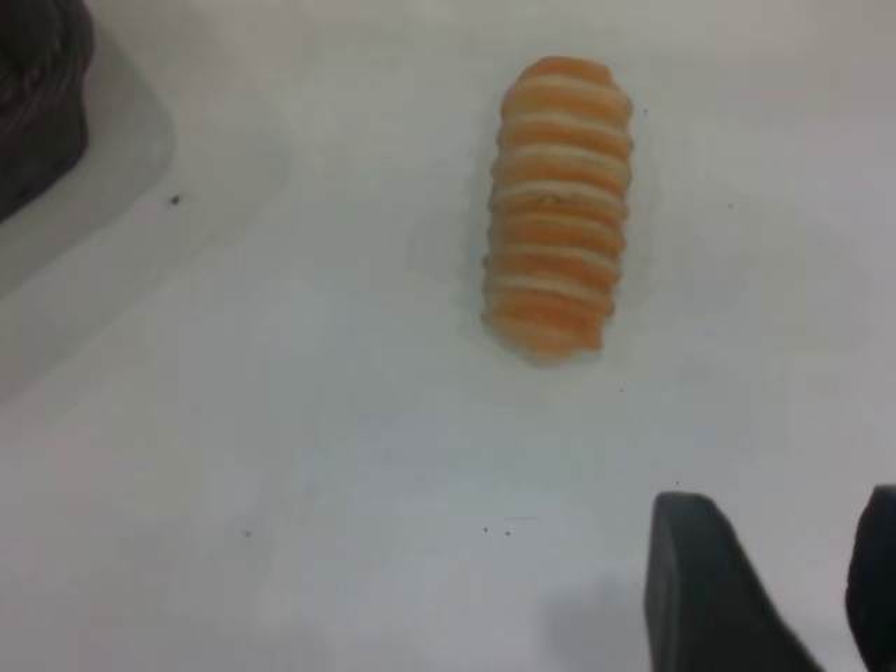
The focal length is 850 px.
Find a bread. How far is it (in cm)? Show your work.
Position in the image: (562, 174)
Endpoints: (545, 359), (572, 59)
Apparent size = sqrt((572 - 545)**2 + (359 - 59)**2) = 301 px
Physical size ~ 14.5 cm
Depth = focal length * physical size / apparent size = 850 * 14.5 / 301 = 40.9 cm
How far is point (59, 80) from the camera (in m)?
0.351
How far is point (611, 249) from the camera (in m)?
0.374
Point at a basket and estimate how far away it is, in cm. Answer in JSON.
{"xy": [45, 34], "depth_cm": 35.6}
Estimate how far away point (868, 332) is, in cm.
39.2
